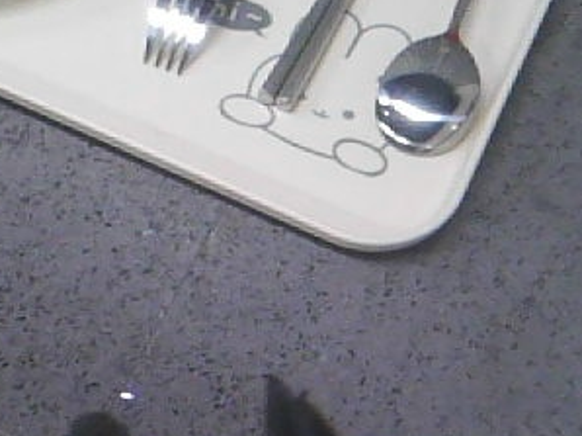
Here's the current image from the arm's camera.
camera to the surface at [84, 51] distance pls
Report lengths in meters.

I'd say 0.375 m.

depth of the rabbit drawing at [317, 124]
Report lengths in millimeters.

It's 368 mm away.

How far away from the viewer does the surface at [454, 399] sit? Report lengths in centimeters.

31.9 cm.

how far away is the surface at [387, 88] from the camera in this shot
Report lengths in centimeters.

Roughly 37.0 cm.

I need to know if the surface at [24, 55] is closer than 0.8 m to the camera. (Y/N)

Y

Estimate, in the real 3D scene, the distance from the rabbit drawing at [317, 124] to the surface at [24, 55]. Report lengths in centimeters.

Approximately 11.9 cm.

